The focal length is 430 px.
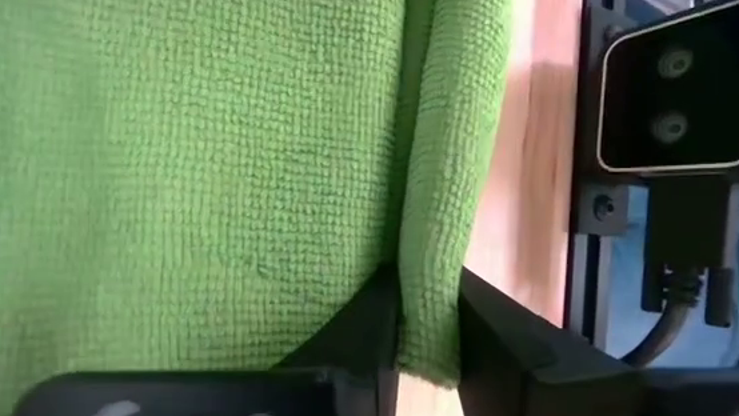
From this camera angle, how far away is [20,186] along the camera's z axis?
8.5cm

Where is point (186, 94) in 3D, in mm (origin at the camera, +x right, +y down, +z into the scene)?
(-39, -24, 92)

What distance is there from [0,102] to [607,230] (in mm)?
171

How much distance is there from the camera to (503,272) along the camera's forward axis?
13.5 cm

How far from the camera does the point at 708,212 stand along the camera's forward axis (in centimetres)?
12.1

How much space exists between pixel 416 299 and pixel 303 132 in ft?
0.147

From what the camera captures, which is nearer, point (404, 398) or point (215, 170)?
point (215, 170)

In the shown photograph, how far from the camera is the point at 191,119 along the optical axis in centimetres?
9.2

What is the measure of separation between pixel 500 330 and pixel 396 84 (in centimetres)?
6.4

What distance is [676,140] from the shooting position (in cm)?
12.2

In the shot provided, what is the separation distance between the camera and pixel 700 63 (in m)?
0.118

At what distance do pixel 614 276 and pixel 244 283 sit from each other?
0.130 m

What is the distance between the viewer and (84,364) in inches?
3.36

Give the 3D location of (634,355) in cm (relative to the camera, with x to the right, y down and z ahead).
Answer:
(8.7, 4.8, 13.8)

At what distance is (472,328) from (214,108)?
7.0 cm

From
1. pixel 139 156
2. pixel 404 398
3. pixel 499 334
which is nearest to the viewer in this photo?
pixel 499 334

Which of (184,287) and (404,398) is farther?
(404,398)

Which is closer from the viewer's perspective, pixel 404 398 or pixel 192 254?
pixel 192 254

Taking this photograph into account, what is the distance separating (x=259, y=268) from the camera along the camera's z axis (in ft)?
0.308

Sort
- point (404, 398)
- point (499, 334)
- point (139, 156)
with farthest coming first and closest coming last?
point (404, 398) > point (139, 156) > point (499, 334)

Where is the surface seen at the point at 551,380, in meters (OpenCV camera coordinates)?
(0.023, 0.022, 0.053)

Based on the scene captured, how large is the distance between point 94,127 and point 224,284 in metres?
0.041

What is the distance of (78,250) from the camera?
86 mm
